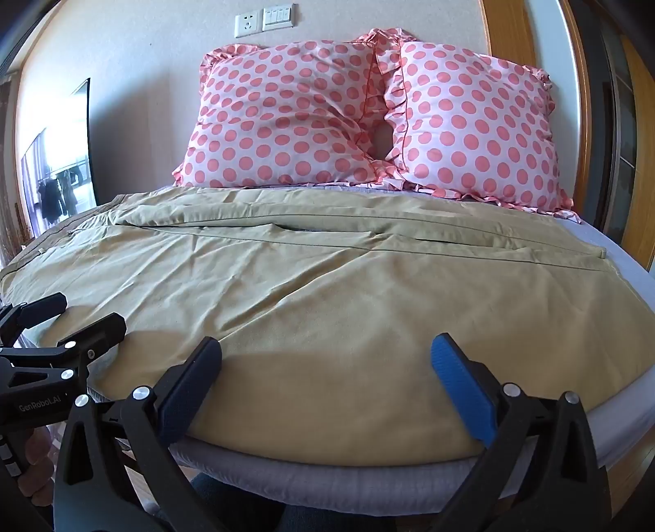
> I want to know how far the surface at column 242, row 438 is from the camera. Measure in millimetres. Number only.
78
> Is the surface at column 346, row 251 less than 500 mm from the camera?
Yep.
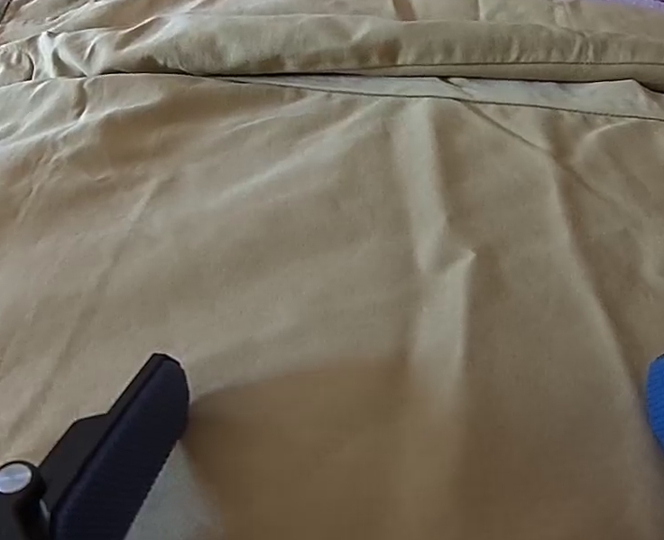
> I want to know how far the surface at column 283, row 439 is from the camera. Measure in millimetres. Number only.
123
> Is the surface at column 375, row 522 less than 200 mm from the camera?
Yep.
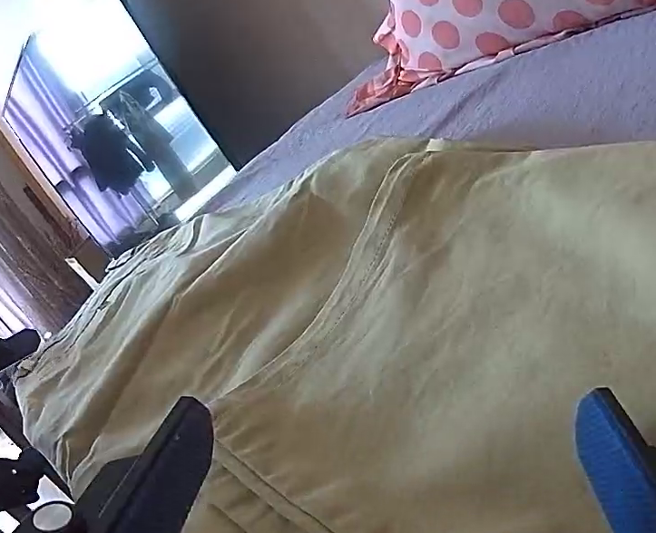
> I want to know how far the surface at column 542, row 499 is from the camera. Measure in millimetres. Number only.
116
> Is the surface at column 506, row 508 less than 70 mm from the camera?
Nope.
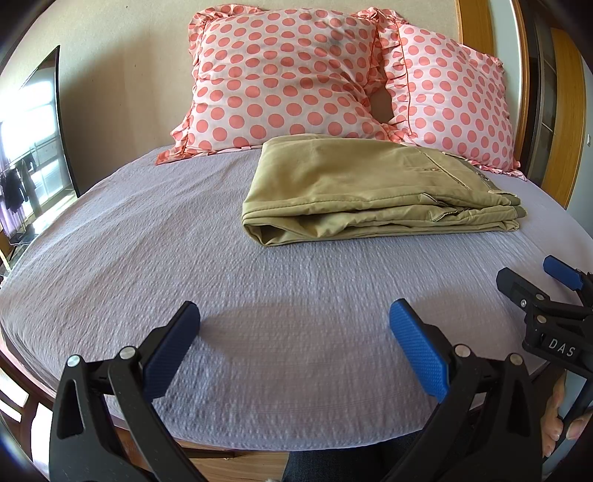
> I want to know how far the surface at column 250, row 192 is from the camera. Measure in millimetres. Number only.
188
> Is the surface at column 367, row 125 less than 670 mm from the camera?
Yep.
